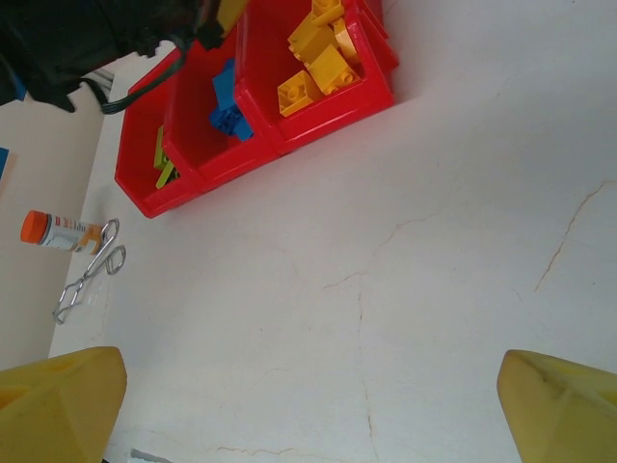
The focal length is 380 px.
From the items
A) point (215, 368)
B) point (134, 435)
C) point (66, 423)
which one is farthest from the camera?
point (134, 435)

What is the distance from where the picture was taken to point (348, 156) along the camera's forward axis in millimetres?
344

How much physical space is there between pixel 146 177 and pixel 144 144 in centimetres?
4.8

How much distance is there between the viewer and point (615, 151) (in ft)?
0.707

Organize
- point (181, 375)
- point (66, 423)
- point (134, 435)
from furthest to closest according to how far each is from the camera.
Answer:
point (134, 435)
point (181, 375)
point (66, 423)

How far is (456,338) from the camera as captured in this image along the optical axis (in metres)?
0.247

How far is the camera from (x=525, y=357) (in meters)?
0.085

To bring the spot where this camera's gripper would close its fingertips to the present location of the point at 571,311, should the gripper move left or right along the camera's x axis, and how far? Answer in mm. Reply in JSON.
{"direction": "right", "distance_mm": 147}

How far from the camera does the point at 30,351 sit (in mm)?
727

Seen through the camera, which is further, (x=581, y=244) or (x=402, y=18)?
(x=402, y=18)

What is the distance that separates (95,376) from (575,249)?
243mm

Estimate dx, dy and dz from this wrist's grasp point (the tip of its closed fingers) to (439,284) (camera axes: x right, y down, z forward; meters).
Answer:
(0.091, 0.003, 0.169)

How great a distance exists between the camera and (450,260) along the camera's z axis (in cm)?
26.2

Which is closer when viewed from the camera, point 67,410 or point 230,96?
point 67,410

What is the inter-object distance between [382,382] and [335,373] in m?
0.042

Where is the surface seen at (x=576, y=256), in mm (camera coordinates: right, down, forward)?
(155, 14, 215)

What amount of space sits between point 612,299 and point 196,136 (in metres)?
0.394

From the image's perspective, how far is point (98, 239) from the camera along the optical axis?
2.126 ft

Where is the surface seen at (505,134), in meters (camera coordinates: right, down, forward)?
(0.136, -0.066, 0.258)

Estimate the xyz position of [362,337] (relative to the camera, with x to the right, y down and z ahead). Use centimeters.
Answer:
(4.3, 8.1, 29.1)

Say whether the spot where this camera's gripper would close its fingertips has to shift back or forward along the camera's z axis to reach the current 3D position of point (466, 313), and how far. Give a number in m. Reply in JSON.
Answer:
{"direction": "forward", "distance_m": 0.152}

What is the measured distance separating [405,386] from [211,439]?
0.218m

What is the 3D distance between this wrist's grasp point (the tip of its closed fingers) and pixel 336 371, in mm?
219

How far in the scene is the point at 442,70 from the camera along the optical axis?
302 mm

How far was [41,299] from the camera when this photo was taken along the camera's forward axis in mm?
749

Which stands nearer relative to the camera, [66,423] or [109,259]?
[66,423]

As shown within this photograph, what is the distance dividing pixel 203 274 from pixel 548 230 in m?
0.345
